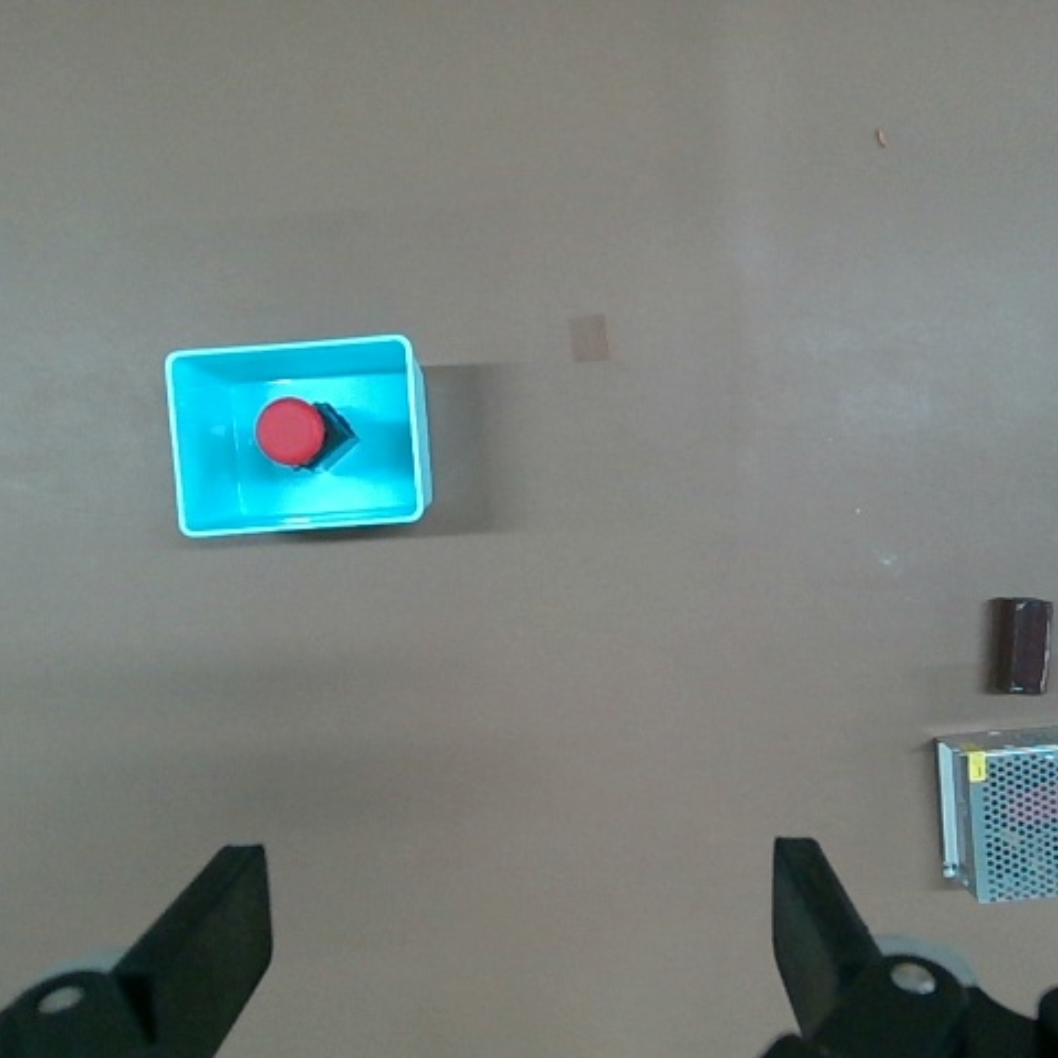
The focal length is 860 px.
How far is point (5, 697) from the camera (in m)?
0.576
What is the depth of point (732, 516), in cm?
56.7
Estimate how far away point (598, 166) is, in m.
0.554
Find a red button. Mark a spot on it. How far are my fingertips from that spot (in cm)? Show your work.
Where the fingertips would meet: at (526, 861), depth: about 16.4 cm
Red button: at (292, 430), depth: about 47.9 cm
Forward = object depth - fingertip depth = 47.9 - 16.4 = 31.5 cm
Right of the fingertips: about -15.1 cm
Down from the fingertips: about -12.3 cm
Straight-line distance = sqrt(forward^2 + right^2 + down^2) = sqrt(31.5^2 + (-15.1)^2 + (-12.3)^2) = 37.0 cm
